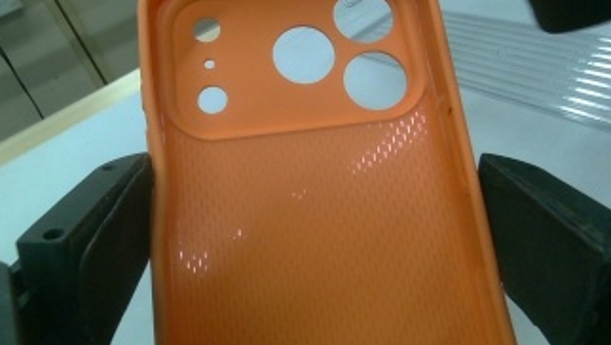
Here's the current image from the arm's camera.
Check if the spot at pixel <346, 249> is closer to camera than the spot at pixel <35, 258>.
Nope.
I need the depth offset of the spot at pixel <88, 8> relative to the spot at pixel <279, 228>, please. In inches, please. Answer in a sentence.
The camera's distance to the spot at pixel <88, 8> is greater than its distance to the spot at pixel <279, 228> by 46.5 inches.
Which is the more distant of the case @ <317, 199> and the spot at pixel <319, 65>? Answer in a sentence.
Measured from the camera, the farther of the case @ <317, 199> and the spot at pixel <319, 65> is the spot at pixel <319, 65>.
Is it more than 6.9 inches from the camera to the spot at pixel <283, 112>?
Nope.
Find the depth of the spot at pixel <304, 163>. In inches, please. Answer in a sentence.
Relative to the camera, the spot at pixel <304, 163> sits at a depth of 3.7 inches.
